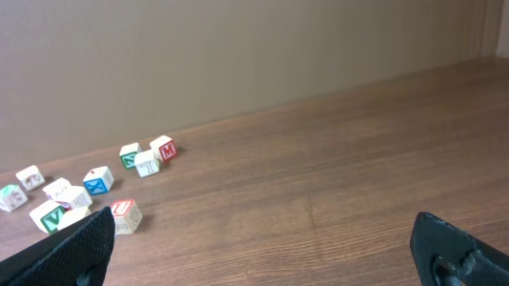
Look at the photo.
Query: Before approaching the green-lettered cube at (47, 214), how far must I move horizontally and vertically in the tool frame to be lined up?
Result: It's 29.3 centimeters to the left and 22.5 centimeters down in the gripper's frame.
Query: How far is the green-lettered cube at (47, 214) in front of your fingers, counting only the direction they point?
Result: About 24.6 centimeters, forward only.
